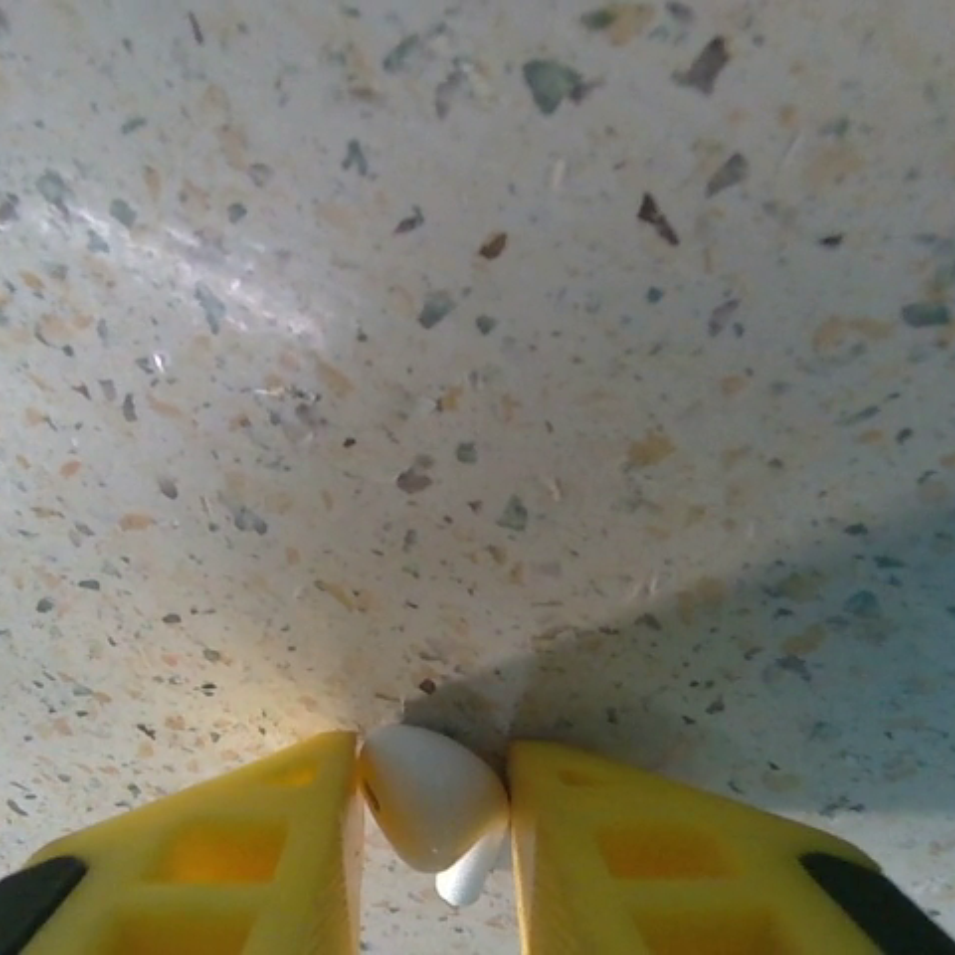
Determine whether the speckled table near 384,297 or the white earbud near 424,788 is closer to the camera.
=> When the speckled table near 384,297 and the white earbud near 424,788 are compared by distance to the camera, the closer is the speckled table.
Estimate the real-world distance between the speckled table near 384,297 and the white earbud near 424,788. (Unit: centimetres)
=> From the speckled table near 384,297 to the white earbud near 424,788 it is 5.4 centimetres.
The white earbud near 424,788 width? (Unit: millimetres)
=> The white earbud near 424,788 has a width of 14 millimetres.
